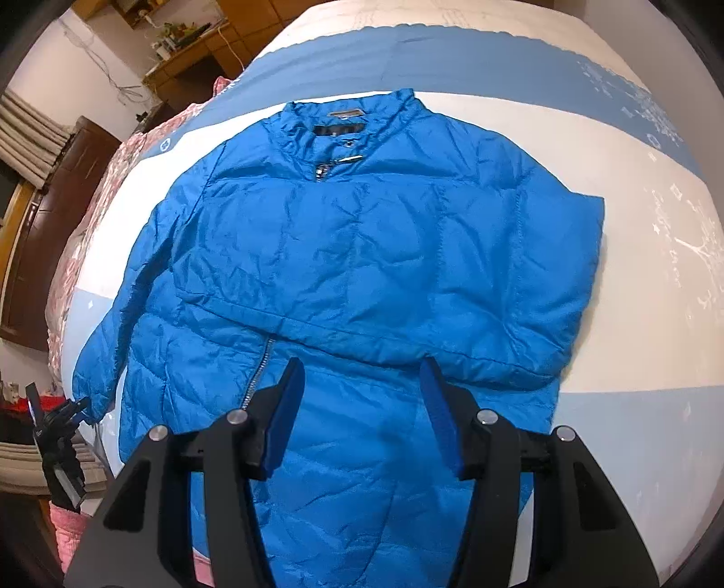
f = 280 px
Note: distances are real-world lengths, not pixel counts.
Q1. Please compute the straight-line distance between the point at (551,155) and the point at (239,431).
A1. The real-world distance between the point at (551,155) and the point at (239,431) is approximately 35 cm.

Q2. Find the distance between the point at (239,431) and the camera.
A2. The image puts the point at (239,431) at a depth of 7 cm.

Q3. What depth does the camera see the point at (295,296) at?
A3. By my estimate, the point at (295,296) is 22 cm from the camera.

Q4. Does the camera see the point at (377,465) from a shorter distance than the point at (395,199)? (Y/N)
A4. Y.

